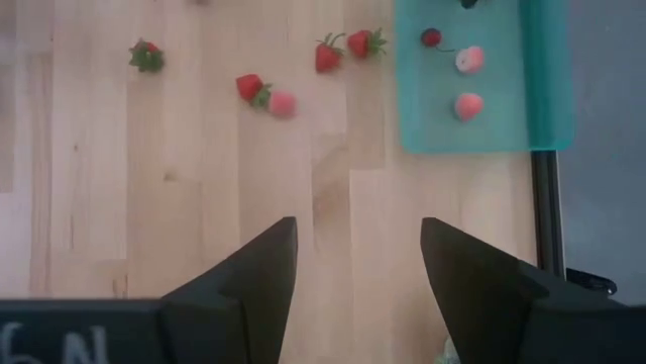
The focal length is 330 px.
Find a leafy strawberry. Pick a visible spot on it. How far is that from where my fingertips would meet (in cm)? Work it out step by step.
Where the fingertips would meet: pixel (353, 238), depth ≈ 10.9 cm
Leafy strawberry: pixel (328, 54), depth ≈ 40.2 cm
Forward = object depth − fingertip depth = 40.2 − 10.9 = 29.3 cm
Right of the fingertips ≈ -0.2 cm
Down from the fingertips ≈ -17.5 cm
Total distance = √(forward² + right² + down²) = √(29.3² + (-0.2)² + (-17.5)²) = 34.1 cm
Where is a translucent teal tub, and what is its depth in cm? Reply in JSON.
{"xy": [521, 82], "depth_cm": 43.2}
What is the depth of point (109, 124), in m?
0.413
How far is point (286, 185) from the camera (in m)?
0.419
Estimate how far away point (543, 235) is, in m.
0.418
